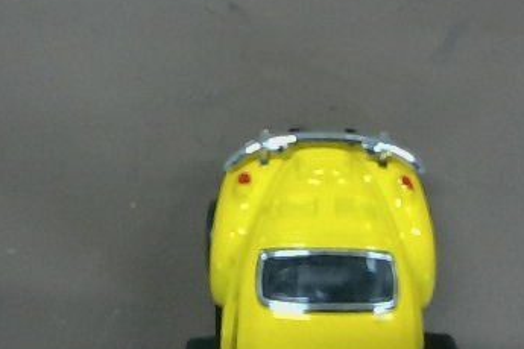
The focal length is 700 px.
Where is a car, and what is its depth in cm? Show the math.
Location: (321, 240)
Edges: (219, 308), (422, 308)
Apparent span = 422 − 219 = 203 px
Physical span ≈ 4.1 cm
Depth = focal length × physical span / apparent span = 700 × 4.1 / 203 = 14.1 cm
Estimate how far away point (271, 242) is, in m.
0.137
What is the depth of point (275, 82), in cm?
15.9
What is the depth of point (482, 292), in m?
0.168
